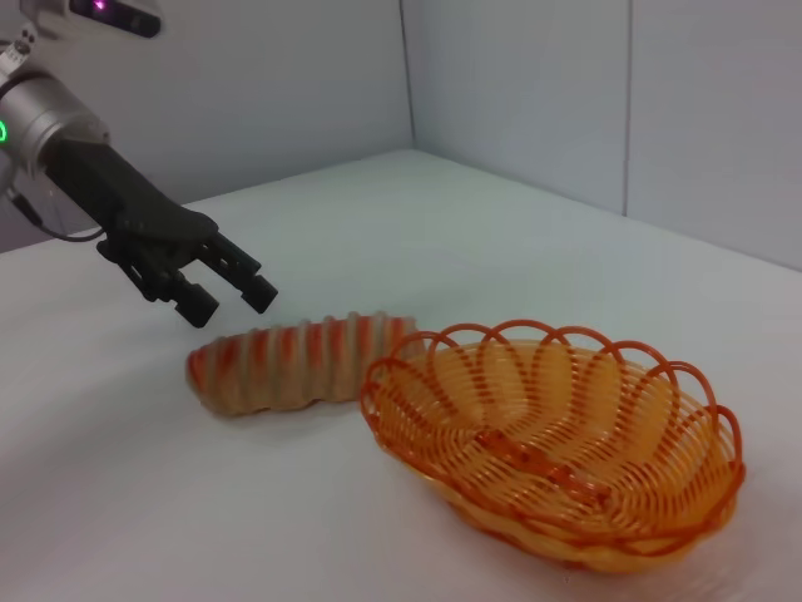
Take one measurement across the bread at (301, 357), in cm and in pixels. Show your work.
Real span ≈ 5.1 cm
Edge pixels: (296, 325), (310, 405)
Span in the image = √((310 - 296)² + (405 - 325)²) = 81 px
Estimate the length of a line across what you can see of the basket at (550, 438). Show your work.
Real span ≈ 17.8 cm
Edge pixels: (365, 386), (737, 490)
Span in the image = √((737 - 365)² + (490 - 386)²) = 386 px
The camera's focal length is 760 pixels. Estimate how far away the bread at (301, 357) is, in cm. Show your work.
Depth = focal length × real span / span in the image = 760 × 5.1 / 81 = 47.9 cm
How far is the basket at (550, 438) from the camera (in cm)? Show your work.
Depth = focal length × real span / span in the image = 760 × 17.8 / 386 = 35.0 cm
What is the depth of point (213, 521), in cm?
37.9
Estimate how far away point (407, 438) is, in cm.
38.7
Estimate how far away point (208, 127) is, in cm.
89.5
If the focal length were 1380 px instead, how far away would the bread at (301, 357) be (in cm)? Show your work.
Depth = focal length × real span / span in the image = 1380 × 5.1 / 81 = 86.9 cm
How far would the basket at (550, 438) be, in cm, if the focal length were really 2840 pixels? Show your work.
Depth = focal length × real span / span in the image = 2840 × 17.8 / 386 = 131.0 cm
